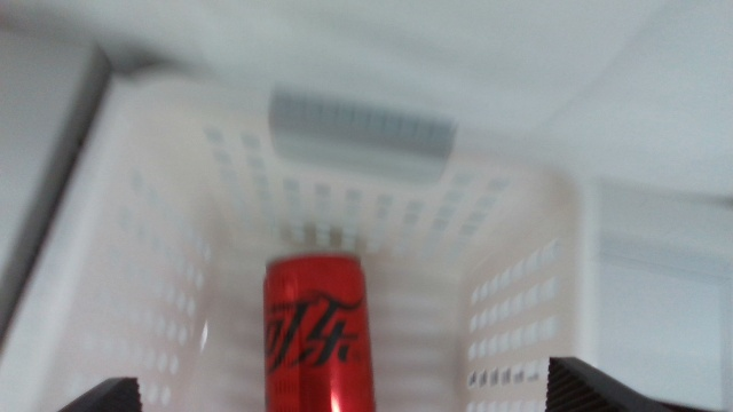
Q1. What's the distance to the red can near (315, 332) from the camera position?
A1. about 25.8 centimetres

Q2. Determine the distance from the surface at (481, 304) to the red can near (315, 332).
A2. about 10.5 centimetres

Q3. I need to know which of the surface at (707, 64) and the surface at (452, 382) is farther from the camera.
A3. the surface at (452, 382)

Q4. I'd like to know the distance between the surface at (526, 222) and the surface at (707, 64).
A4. about 10.2 centimetres

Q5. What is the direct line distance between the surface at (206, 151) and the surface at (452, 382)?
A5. about 19.8 centimetres

